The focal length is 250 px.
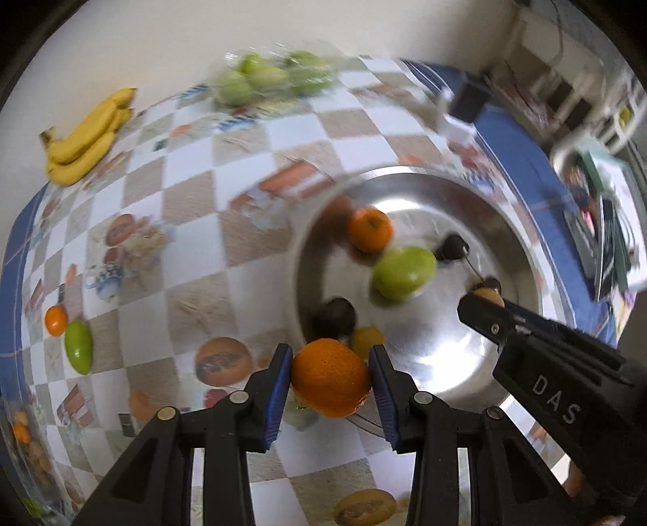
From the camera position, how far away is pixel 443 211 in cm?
22.4

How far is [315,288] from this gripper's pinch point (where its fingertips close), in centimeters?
7.1

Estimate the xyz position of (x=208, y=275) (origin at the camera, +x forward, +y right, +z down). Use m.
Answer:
(0.201, -0.105, -0.008)

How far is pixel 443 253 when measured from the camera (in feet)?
0.672

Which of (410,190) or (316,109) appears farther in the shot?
(316,109)

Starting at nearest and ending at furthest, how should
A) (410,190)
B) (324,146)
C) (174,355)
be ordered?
(174,355) → (410,190) → (324,146)

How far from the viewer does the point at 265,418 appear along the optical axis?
0.224ft

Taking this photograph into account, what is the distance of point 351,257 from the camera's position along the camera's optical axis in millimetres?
211

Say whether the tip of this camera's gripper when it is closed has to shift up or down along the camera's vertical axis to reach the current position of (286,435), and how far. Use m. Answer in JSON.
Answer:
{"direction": "down", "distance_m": 0.084}

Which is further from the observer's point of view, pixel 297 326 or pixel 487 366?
pixel 487 366

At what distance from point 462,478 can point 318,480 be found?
0.133m

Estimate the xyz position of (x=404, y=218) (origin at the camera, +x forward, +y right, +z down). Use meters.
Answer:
(0.223, 0.073, -0.062)

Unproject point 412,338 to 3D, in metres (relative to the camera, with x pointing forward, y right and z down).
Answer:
(0.194, 0.070, 0.044)

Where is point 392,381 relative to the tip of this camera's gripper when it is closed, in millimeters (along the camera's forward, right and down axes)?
(-46, 24, 1)

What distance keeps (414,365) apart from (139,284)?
0.873 ft

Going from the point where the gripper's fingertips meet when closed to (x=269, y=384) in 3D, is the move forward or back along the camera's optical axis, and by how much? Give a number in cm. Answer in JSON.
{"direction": "back", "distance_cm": 4.7}

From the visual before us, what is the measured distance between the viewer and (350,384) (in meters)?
0.097

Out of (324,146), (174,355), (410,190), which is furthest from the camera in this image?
(324,146)

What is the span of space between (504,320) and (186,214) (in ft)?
0.894

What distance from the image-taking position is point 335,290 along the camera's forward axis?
0.665 ft

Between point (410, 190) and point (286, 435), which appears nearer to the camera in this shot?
point (286, 435)

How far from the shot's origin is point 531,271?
183mm

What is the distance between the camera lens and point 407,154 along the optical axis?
0.249 meters

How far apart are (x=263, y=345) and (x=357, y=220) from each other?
123 mm

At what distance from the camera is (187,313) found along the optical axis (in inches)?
7.52

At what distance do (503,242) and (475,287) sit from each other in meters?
0.059

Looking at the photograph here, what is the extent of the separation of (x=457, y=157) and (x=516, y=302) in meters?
0.191
